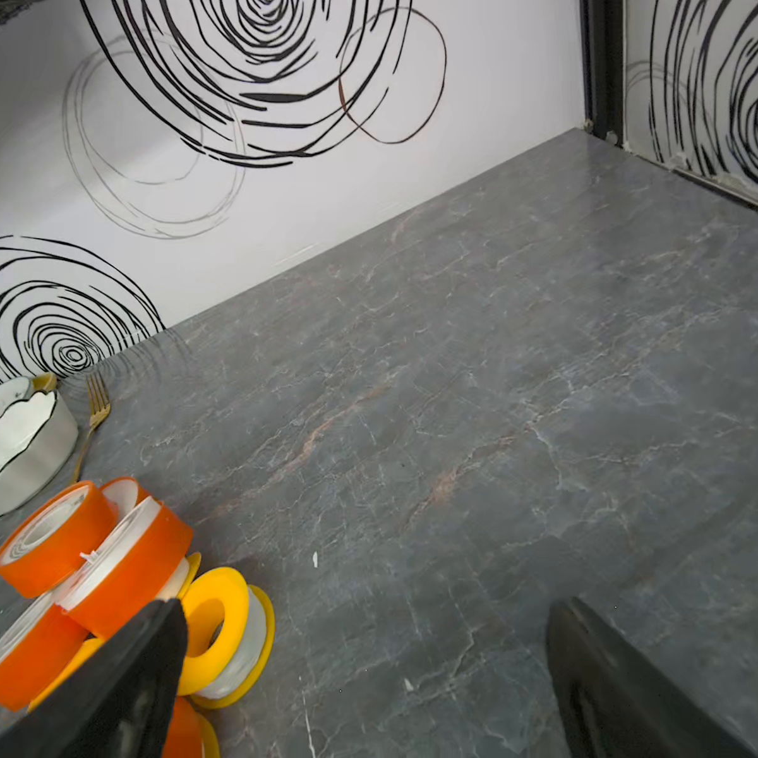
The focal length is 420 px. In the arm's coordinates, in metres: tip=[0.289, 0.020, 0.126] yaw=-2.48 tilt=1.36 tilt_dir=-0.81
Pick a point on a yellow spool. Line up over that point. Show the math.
Yellow spool: pixel (225, 631)
Spot straight below the gripper: (494, 744)
Error right in the image ≈ -0.120 m
Error up in the image ≈ 0.046 m
Image right, in the arm's axes = (cos(yaw), sin(yaw)) = (cos(-2.48), sin(-2.48)) = (-0.789, -0.614)
Image up, in the arm's axes = (-sin(yaw), cos(yaw)) = (0.614, -0.789)
Move = error right × image right + error up × image up = -0.120 × (-0.789, -0.614) + 0.046 × (0.614, -0.789) = (0.123, 0.037) m
Goal = tip + move = (0.289, 0.020) + (0.123, 0.037) = (0.412, 0.057) m
Length of the move = √(0.123² + 0.037²) = 0.128 m
Lined up to begin with (within 0.02 m)? 0.128 ≥ 0.02, so no
